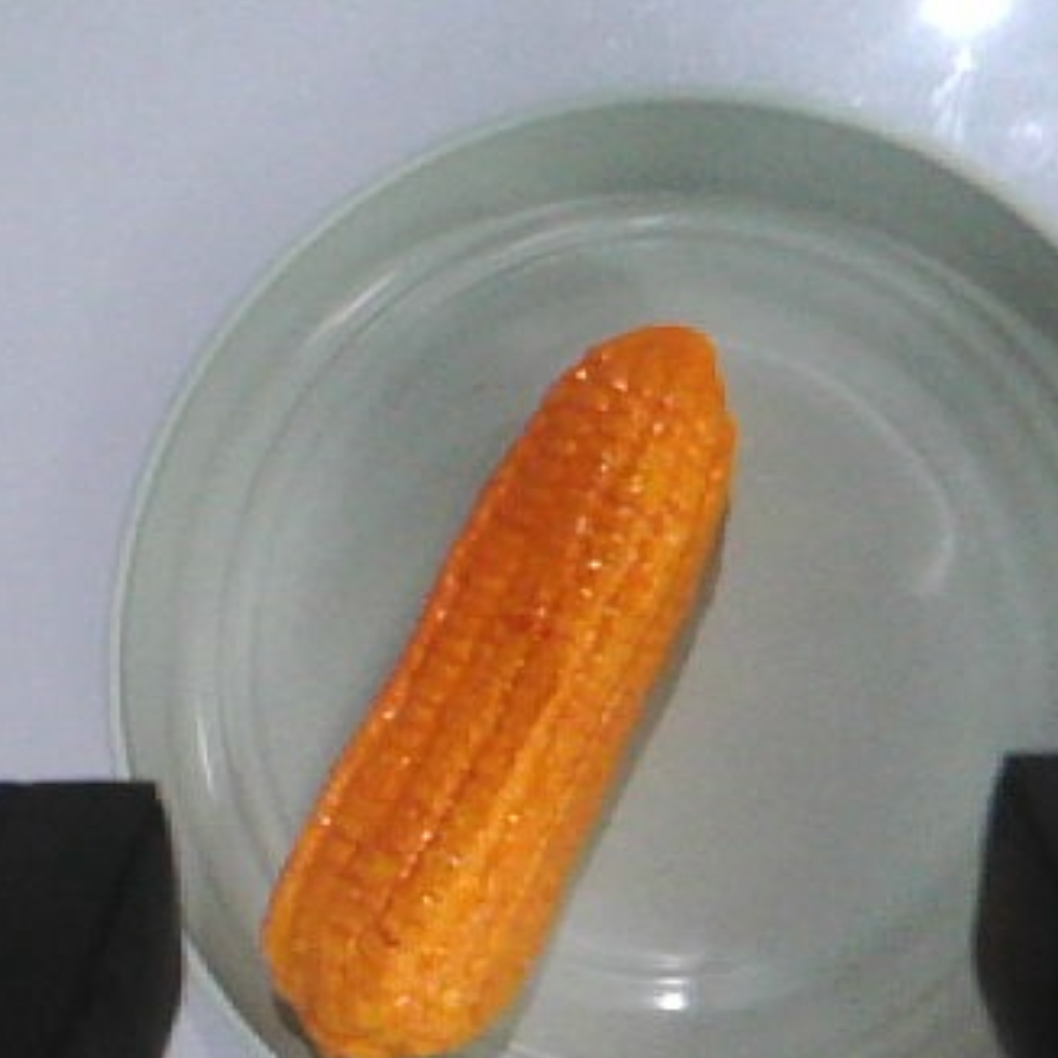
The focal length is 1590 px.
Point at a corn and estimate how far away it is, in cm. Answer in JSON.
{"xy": [454, 820], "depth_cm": 25.5}
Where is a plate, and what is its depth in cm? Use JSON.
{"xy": [972, 567], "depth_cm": 28.7}
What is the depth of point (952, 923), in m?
0.273
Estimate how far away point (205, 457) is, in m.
0.303
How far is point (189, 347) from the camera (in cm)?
33.1
